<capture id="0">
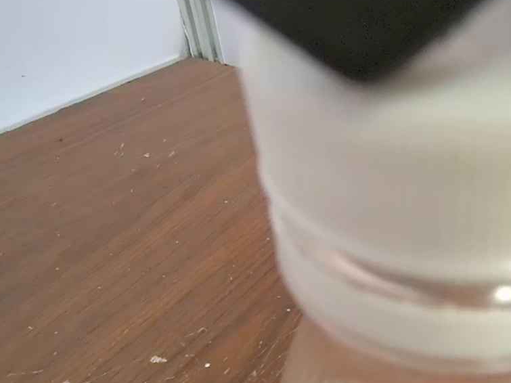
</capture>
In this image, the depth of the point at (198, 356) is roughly 28.3 centimeters.
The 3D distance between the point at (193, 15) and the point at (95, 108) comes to 20.1 centimeters.
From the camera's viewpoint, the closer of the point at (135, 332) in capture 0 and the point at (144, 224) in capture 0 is the point at (135, 332) in capture 0.
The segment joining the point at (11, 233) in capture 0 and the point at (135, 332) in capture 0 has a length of 15.9 centimeters.
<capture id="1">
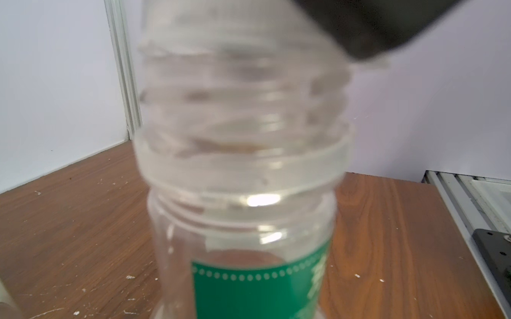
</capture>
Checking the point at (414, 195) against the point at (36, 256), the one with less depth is the point at (36, 256).
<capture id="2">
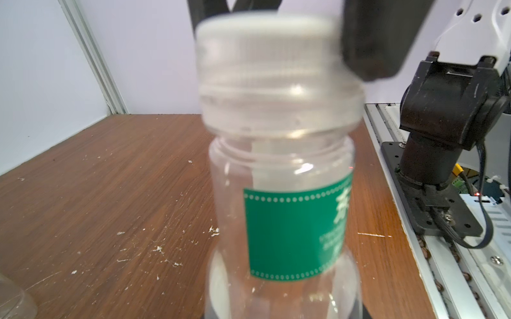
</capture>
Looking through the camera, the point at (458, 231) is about 22.6 centimeters away.
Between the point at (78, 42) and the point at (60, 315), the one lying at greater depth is the point at (78, 42).
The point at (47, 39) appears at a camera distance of 56.3 centimeters.
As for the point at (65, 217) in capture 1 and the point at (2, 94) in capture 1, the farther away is the point at (2, 94) in capture 1.
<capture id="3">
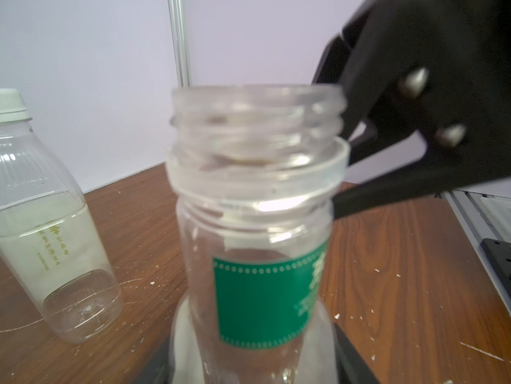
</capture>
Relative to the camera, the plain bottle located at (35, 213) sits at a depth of 14.2 centimeters.
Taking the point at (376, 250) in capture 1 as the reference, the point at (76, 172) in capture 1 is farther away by 16.9 centimeters.
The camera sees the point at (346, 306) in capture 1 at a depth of 24.1 centimeters.
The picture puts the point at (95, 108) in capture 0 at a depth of 61.4 centimeters.
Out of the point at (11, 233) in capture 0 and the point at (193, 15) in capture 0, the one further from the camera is the point at (193, 15) in capture 0.
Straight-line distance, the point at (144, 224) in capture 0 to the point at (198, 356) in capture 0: 14.5 centimeters.
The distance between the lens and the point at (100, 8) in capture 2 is 59.8 centimeters.
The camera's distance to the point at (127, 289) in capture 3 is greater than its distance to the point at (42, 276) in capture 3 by 8.8 centimeters.
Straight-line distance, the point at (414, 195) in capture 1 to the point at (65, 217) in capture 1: 55.8 centimeters.
